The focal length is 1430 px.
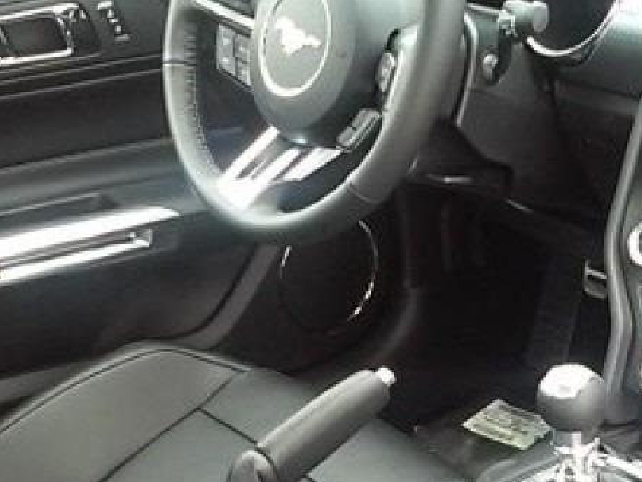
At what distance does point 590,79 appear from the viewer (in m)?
1.54

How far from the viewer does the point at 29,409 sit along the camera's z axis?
1730 millimetres

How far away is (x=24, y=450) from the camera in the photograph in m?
1.69

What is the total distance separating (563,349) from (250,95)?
0.63 meters

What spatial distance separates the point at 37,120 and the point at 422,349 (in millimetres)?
650

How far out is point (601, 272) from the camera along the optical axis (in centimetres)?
191

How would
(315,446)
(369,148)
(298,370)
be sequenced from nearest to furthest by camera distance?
(315,446) → (369,148) → (298,370)

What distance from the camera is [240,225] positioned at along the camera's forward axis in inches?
59.7

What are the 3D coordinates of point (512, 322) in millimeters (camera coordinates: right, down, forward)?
(291, 123, 2158)

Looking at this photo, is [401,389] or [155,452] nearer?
[155,452]

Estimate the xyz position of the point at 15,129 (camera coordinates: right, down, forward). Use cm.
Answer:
(-39, -14, 189)

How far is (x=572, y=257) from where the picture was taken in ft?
6.65

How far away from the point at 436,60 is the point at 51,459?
0.69m

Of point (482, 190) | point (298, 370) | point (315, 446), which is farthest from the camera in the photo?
point (298, 370)

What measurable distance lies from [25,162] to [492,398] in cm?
75

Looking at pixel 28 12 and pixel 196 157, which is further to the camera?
pixel 28 12

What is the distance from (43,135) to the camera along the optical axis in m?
1.91

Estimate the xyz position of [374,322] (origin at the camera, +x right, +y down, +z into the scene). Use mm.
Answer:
(79, 121, 2132)

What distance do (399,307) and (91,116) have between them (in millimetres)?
527

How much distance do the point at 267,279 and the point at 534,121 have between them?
0.54 m

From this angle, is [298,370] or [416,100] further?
[298,370]

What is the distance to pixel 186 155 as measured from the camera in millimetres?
1595

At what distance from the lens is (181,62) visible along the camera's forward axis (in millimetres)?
1652
